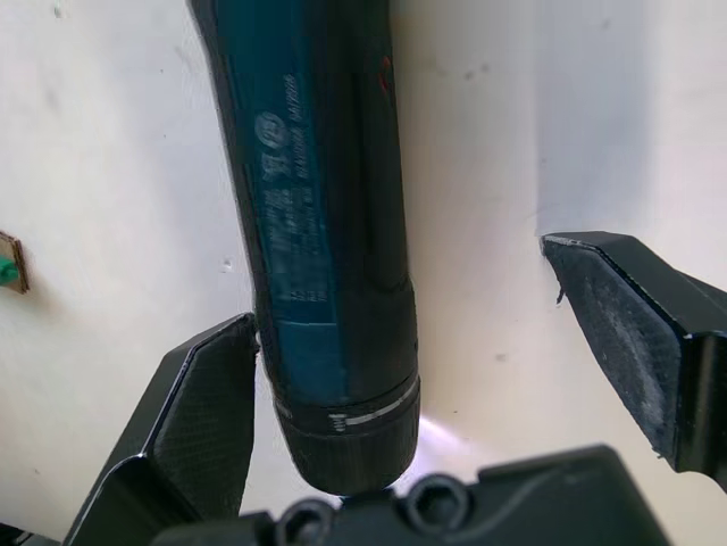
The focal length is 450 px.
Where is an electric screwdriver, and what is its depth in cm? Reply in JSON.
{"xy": [301, 67], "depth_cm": 7.2}
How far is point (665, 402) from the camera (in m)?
0.066
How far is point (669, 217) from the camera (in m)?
0.097
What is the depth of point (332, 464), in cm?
10.2
